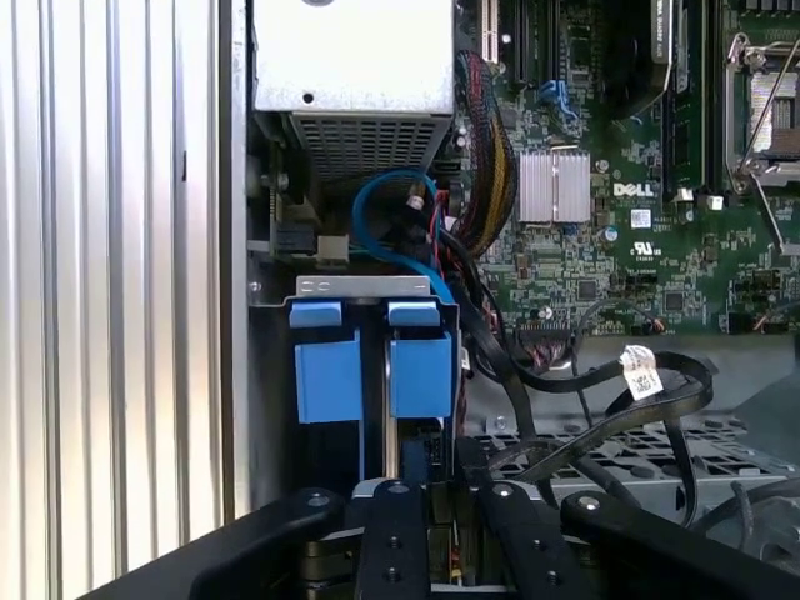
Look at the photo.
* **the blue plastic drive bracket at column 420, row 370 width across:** 0.8 inches.
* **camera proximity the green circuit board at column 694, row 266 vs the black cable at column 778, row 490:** The black cable.
